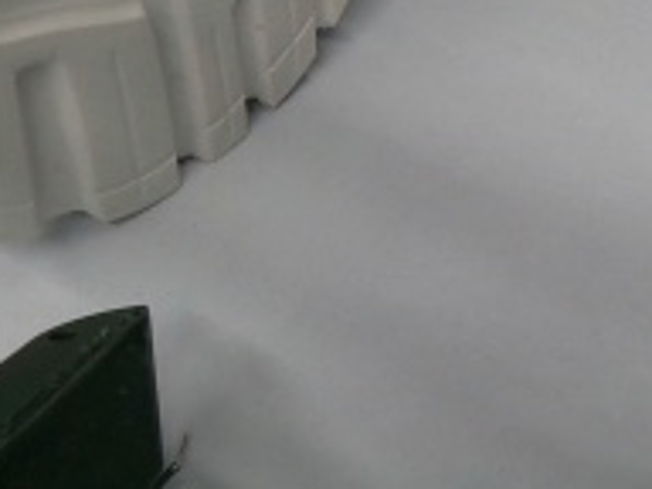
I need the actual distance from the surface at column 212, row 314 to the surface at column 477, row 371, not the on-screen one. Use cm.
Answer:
about 4.0 centimetres
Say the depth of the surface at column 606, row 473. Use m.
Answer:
about 0.093 metres
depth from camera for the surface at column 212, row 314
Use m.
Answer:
about 0.113 metres
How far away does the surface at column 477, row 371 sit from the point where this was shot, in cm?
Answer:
about 10.3 centimetres
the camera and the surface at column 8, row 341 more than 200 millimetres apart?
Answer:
no
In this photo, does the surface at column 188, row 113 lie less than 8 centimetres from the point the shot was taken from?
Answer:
no
